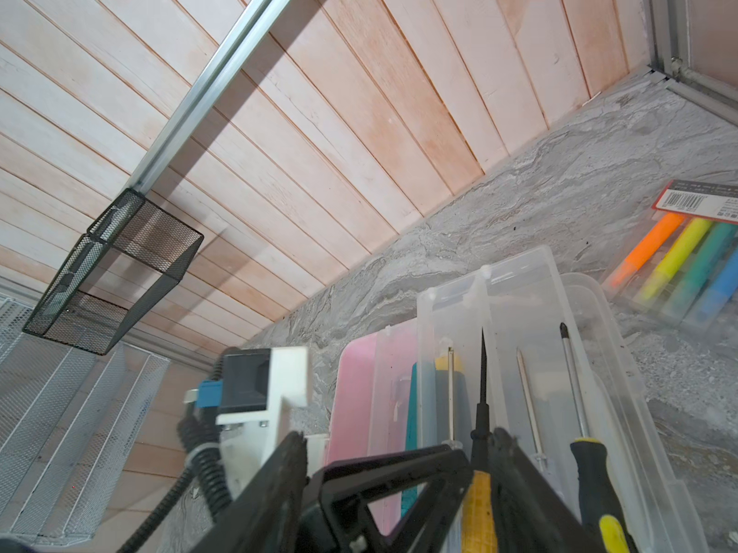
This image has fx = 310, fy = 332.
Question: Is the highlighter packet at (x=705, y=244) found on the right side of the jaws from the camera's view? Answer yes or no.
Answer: Yes

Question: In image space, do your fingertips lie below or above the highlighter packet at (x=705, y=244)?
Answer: Below

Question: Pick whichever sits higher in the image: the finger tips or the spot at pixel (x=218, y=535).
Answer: The finger tips

